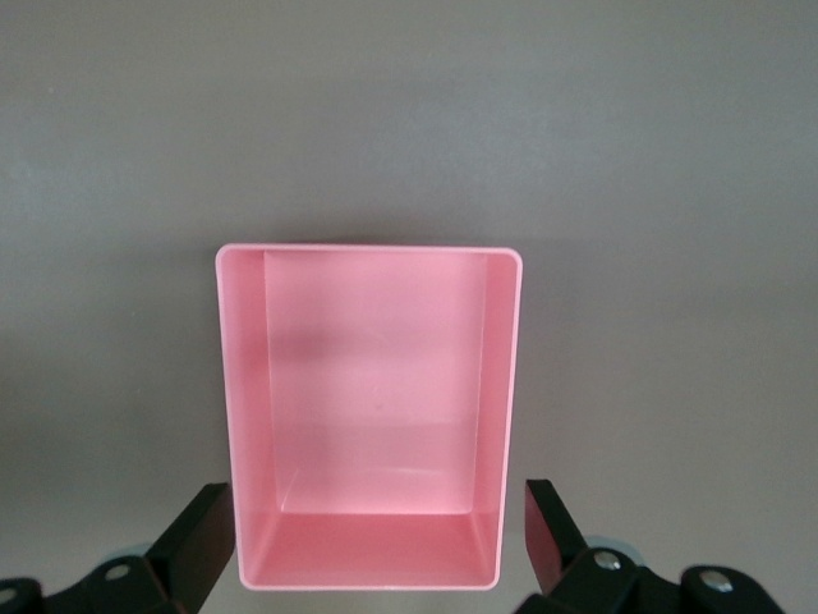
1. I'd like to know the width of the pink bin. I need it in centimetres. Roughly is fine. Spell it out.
Twenty-four centimetres
